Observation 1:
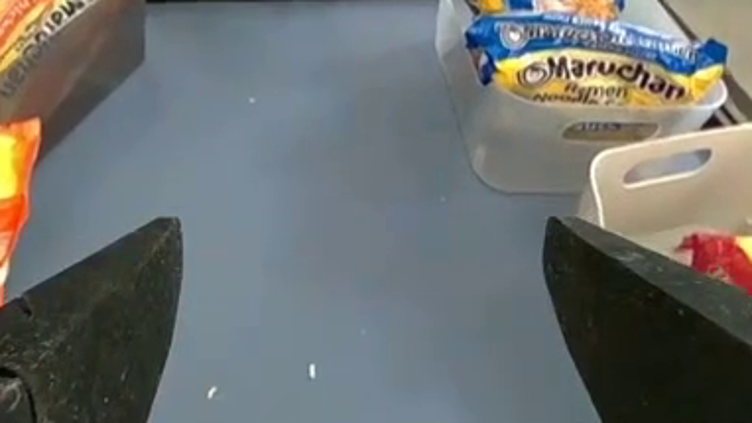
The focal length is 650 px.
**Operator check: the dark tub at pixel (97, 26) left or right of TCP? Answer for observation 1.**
Left.

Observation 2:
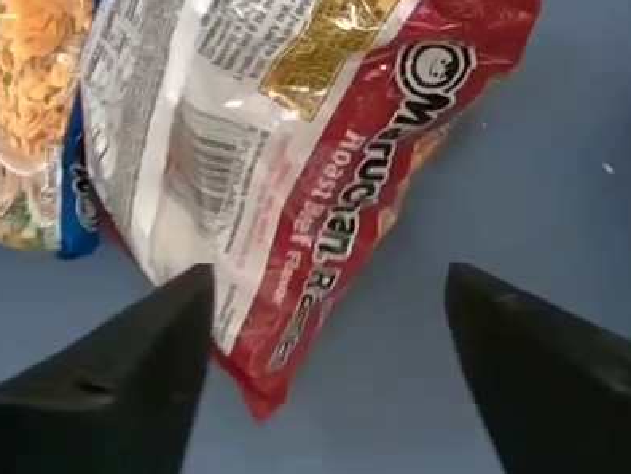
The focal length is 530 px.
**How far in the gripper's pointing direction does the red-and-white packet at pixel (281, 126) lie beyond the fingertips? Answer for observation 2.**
0.024 m.

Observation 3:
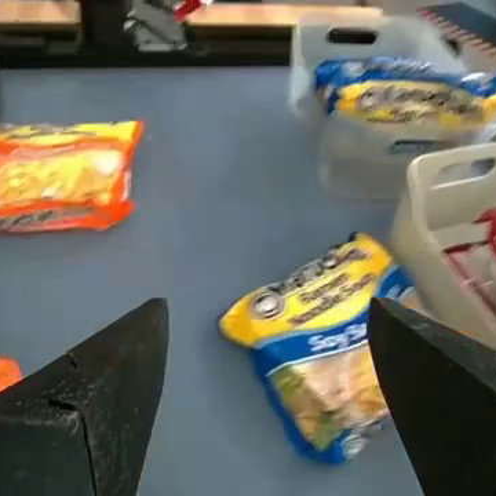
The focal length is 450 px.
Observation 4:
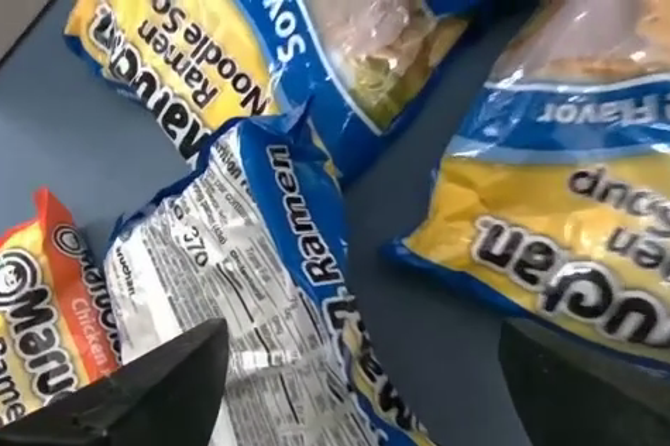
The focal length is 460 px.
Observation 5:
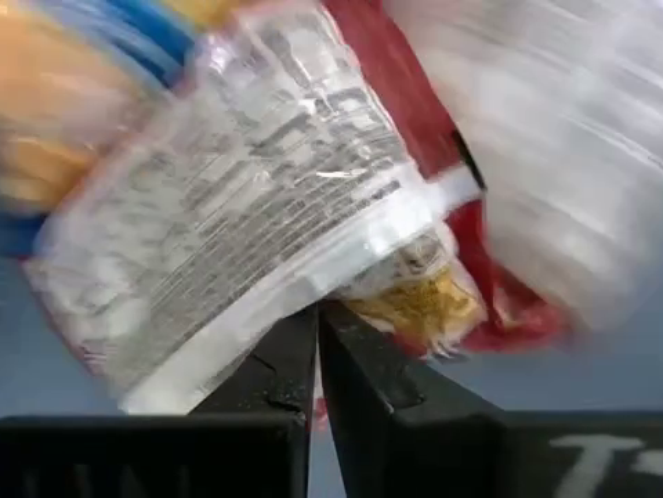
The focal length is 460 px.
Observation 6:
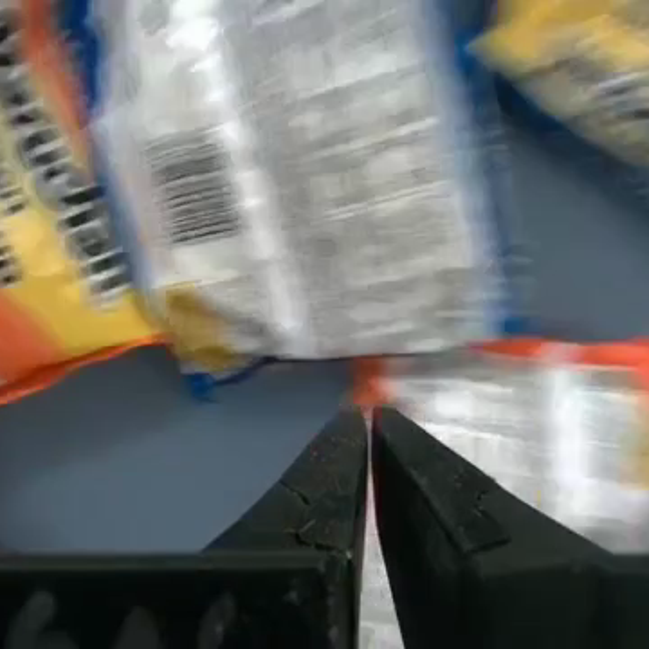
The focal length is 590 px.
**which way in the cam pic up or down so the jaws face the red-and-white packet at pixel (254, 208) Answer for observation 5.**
Up.

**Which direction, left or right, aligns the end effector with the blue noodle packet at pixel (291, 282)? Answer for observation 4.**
Left.

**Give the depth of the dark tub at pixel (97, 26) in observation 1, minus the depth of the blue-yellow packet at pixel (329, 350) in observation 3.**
0.157 m.

